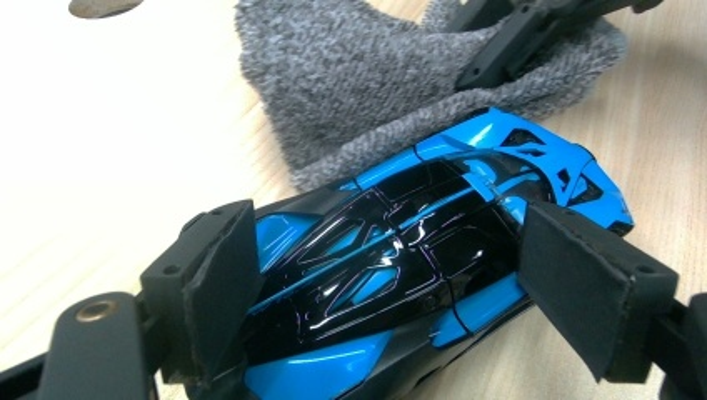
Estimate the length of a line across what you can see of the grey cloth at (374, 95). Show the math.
Actual size ≈ 13.0 cm
Edge pixels: (260, 95), (586, 95)
Apparent size = 586 - 260 = 326 px
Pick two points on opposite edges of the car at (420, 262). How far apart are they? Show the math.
Actual size ≈ 6.2 cm
Edge pixels: (377, 165), (461, 352)
Apparent size = √((461 - 377)² + (352 - 165)²) = 205 px
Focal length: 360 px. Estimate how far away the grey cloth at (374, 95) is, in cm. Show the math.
Distance from the camera = focal length · actual size / apparent size = 360 · 13.0 / 326 = 14.4 cm
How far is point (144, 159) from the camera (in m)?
0.159
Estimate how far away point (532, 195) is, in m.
0.115
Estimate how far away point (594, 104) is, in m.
0.176
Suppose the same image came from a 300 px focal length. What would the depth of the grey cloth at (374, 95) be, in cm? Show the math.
Distance from the camera = focal length · actual size / apparent size = 300 · 13.0 / 326 = 12.0 cm
